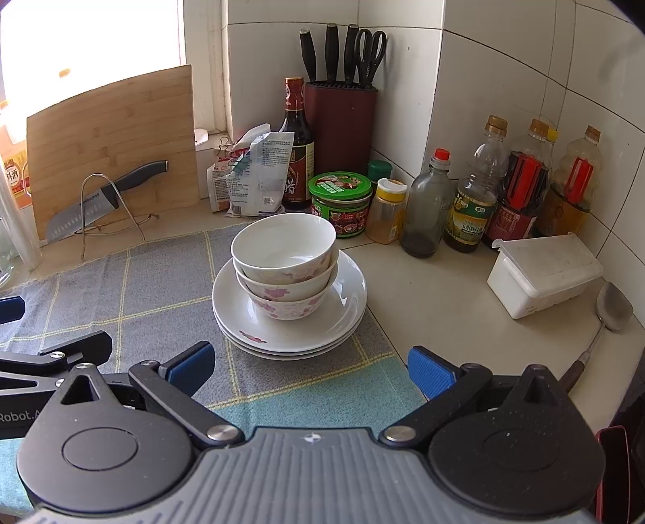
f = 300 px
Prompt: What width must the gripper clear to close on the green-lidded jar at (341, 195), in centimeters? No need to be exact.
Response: Something like 10 cm.

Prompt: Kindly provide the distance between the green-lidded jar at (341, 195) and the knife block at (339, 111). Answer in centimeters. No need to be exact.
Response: 16 cm or so.

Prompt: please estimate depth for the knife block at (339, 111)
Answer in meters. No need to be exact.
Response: 0.46 m, roughly.

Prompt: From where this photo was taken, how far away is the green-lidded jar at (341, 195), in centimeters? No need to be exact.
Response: It's roughly 44 cm from the lens.

